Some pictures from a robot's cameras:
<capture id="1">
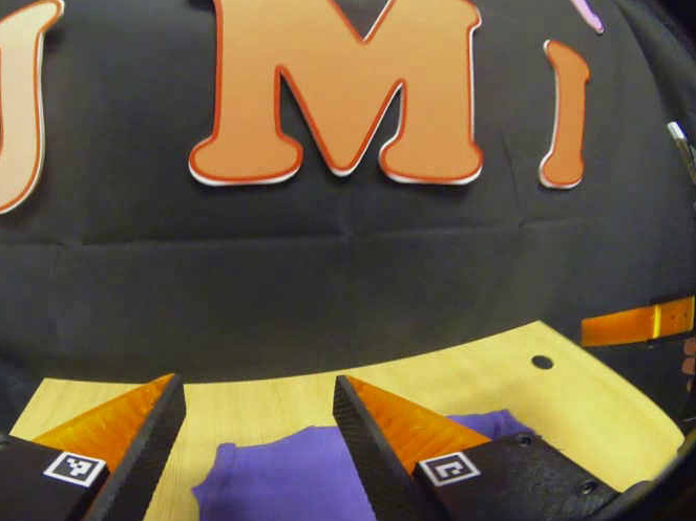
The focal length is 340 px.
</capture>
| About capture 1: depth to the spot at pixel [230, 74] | 271 millimeters. |
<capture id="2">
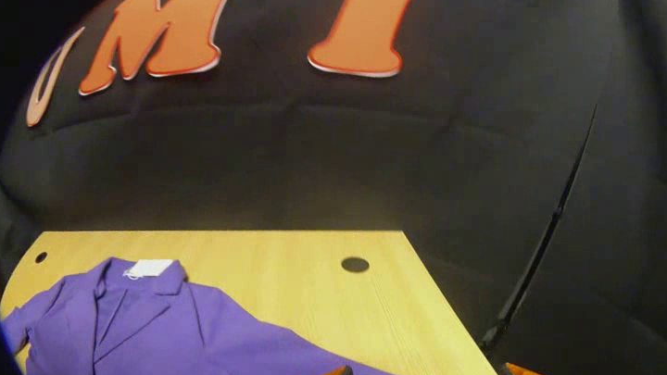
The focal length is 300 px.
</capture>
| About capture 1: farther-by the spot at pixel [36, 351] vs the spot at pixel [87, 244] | 54 millimeters. |
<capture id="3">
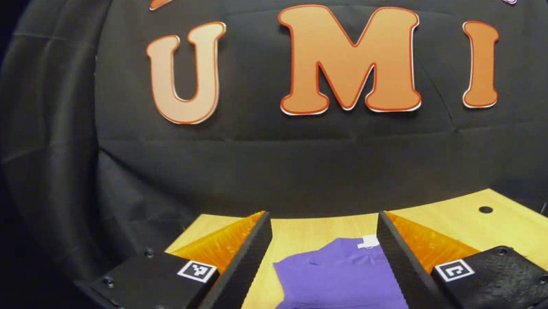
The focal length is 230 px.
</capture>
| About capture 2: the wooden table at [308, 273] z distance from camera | 515 millimeters. |
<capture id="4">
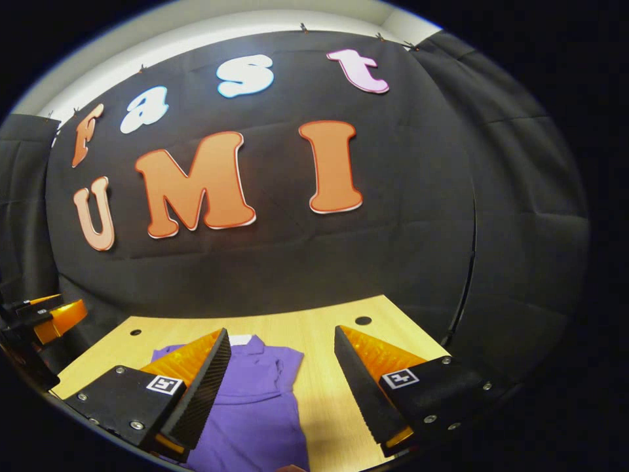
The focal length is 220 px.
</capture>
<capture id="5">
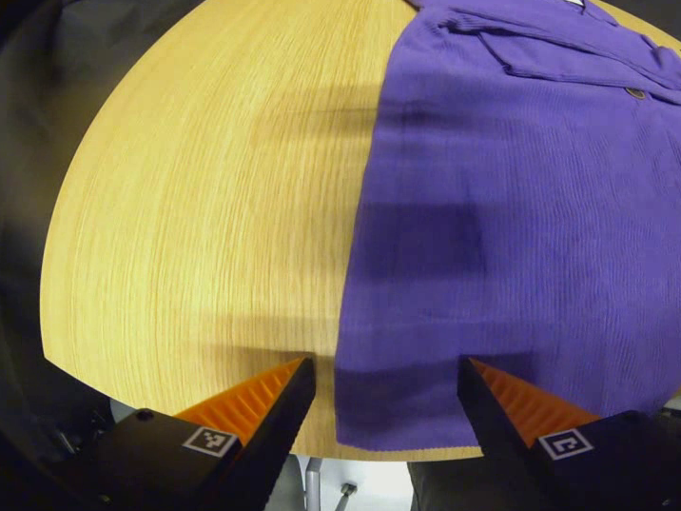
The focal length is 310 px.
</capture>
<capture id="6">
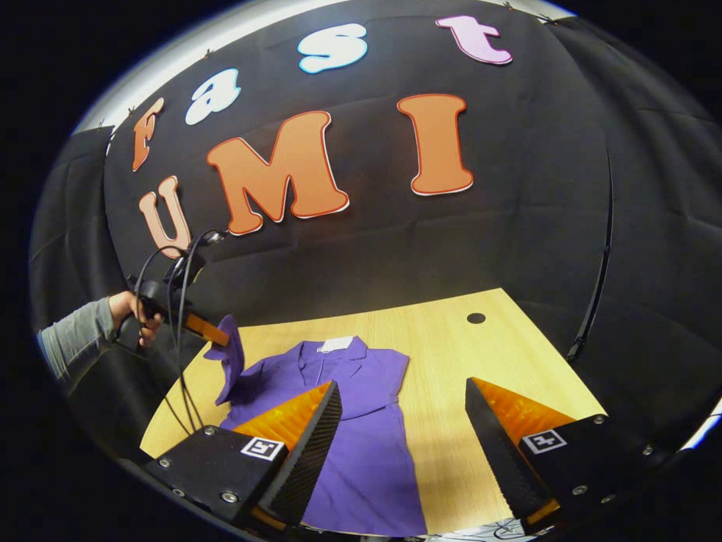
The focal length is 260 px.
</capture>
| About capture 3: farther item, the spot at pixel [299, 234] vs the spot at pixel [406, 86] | The spot at pixel [299, 234]. |
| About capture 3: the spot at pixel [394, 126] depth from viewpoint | 515 millimeters. |
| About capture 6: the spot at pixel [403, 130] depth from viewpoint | 495 millimeters. |
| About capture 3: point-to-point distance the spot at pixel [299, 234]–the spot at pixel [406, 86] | 566 millimeters. |
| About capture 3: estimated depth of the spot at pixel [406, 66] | 431 millimeters. |
